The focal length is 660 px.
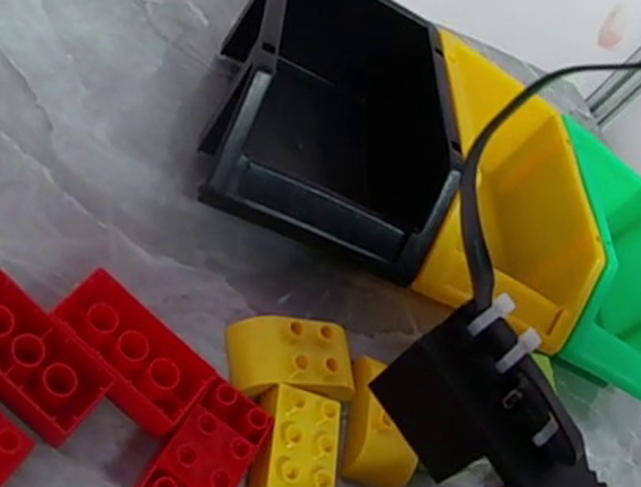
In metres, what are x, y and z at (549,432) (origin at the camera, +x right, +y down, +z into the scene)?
(0.071, 0.055, 0.185)

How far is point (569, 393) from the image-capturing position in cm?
42.4

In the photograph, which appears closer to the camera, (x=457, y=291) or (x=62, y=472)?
(x=62, y=472)

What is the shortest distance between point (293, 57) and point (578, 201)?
0.696ft

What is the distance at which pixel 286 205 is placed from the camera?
31.4 centimetres

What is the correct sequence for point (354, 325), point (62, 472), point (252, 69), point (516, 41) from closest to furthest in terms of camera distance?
point (62, 472), point (252, 69), point (354, 325), point (516, 41)

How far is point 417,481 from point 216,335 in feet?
0.411

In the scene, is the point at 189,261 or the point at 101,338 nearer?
the point at 101,338

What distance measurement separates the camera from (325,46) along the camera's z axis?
1.403 ft

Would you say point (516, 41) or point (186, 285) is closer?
point (186, 285)

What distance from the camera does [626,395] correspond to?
18.48 inches

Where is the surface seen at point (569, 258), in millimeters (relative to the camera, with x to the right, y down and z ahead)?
(159, 7, 398)

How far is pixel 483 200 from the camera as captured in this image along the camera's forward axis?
1.586ft

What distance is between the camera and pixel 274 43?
305mm

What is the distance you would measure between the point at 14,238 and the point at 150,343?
78 millimetres

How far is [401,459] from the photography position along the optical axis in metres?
0.293

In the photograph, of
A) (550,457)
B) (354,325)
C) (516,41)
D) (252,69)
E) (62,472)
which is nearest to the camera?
(550,457)

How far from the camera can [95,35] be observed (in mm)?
358

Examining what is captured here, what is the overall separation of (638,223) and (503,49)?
0.896 ft

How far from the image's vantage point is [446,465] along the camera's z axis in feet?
0.635

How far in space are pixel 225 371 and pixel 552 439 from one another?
0.499 ft

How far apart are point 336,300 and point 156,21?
0.209 m

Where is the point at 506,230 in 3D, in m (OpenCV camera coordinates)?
(0.135, -0.011, 0.465)
